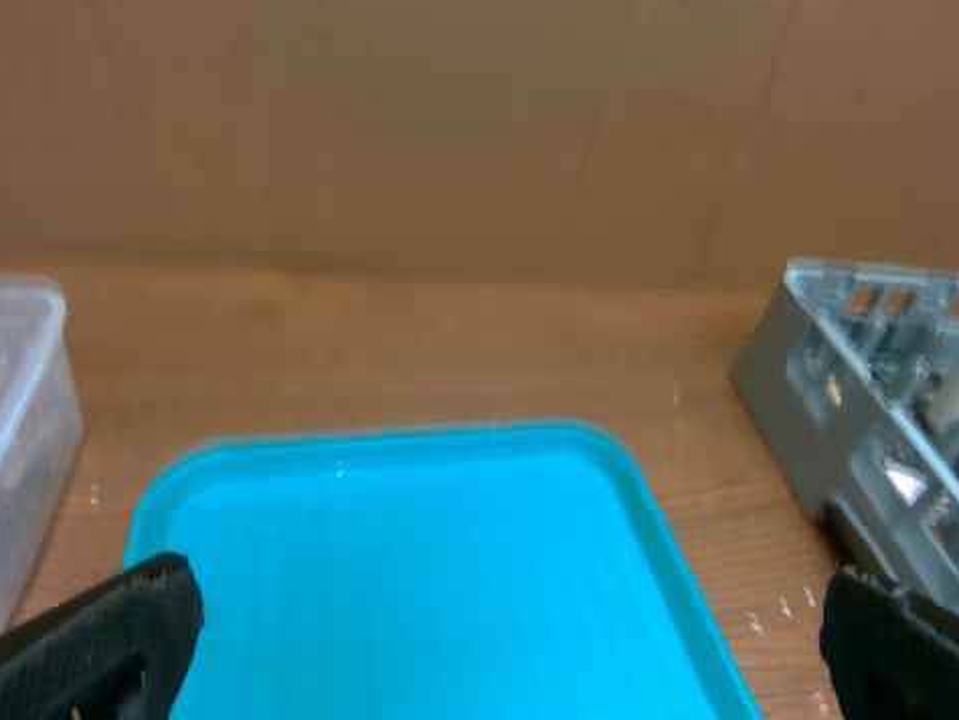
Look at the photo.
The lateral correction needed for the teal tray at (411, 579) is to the left.
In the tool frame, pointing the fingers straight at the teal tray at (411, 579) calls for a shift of 6 centimetres to the left and 20 centimetres down.
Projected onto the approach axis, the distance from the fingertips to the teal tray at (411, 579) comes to 20 centimetres.
